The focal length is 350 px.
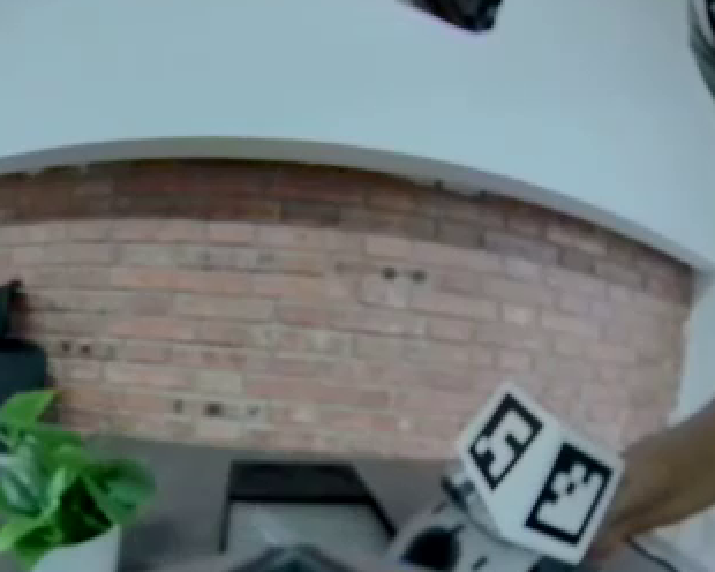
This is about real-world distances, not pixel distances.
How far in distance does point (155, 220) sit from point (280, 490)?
2.188 feet

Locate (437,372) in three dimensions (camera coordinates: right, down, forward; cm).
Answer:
(19.5, 20.1, 82.6)

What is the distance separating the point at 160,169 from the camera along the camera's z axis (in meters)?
0.758

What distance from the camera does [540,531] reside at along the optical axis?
0.488 feet

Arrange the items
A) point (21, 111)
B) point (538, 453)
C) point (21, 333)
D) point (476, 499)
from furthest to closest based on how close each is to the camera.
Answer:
1. point (21, 333)
2. point (21, 111)
3. point (476, 499)
4. point (538, 453)

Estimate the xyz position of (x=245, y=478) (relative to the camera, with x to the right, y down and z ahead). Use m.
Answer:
(-0.150, 0.263, 0.411)

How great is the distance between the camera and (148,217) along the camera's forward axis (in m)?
0.740

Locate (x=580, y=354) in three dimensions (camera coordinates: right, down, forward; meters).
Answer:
(0.626, 0.160, 0.915)

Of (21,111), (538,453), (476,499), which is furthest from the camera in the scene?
(21,111)

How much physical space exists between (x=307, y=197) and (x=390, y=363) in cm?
42.8

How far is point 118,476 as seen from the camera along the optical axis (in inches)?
10.18

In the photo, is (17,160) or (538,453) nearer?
(538,453)

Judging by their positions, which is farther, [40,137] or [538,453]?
[40,137]

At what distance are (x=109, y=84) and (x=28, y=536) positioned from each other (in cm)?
85.4

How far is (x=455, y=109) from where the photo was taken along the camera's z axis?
75.6cm

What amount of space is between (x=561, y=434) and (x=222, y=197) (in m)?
0.793

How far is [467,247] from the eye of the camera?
875 mm

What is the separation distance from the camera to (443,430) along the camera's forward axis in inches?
32.01

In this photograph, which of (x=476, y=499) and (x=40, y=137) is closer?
(x=476, y=499)

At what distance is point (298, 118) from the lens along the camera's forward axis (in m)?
0.687

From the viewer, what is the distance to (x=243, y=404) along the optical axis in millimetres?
728

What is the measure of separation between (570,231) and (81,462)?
1145 millimetres

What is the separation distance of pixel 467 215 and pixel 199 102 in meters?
0.648
